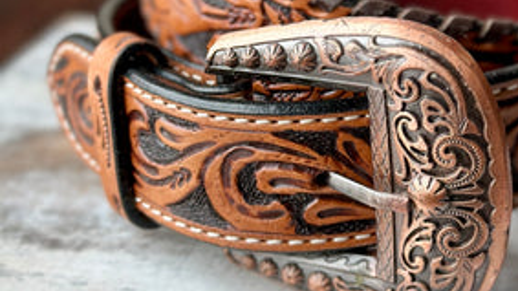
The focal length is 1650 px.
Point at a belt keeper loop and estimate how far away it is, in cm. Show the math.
Pixel: (116, 119)
Opposite edges: (116, 33), (123, 216)
Size in the image = sqrt((123 - 116)^2 + (216 - 33)^2) = 183 px
Real size ≈ 4.2 cm
Distance = focal length * real size / size in the image = 1650 * 4.2 / 183 = 37.9 cm
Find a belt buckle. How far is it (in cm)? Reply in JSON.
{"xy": [407, 156], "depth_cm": 34.8}
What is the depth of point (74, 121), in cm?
39.9
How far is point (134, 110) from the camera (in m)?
0.372
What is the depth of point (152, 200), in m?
0.376
